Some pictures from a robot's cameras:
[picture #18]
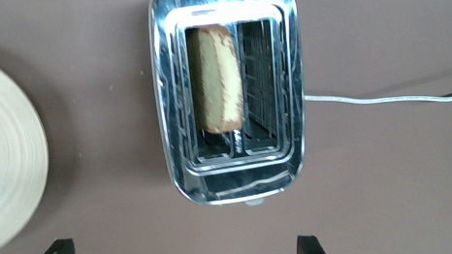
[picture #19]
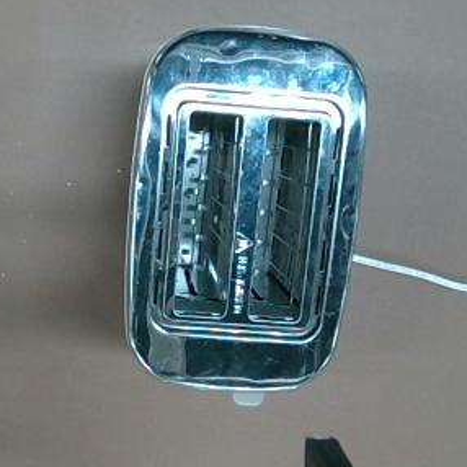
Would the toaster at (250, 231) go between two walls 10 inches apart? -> yes
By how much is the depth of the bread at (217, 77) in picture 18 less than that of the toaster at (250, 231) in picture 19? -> 3.4 inches
